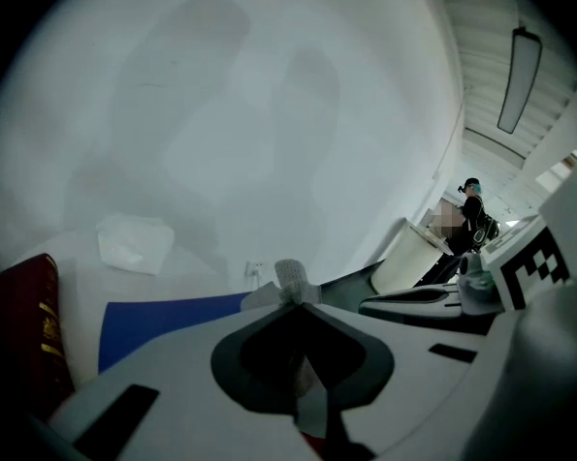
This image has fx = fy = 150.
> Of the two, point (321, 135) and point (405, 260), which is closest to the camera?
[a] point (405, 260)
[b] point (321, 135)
b
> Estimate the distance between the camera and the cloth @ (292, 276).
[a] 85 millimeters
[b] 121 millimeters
b
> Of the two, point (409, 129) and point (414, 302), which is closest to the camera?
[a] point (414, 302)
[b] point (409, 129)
a
